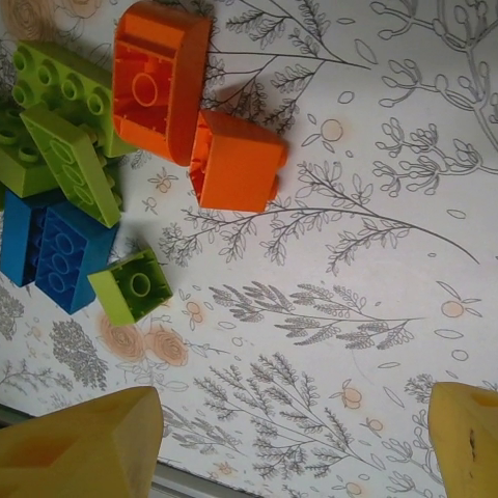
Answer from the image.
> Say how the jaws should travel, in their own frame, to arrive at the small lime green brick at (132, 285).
Left 85mm, down 38mm and forward 120mm.
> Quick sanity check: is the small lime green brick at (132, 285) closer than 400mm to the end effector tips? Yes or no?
Yes.
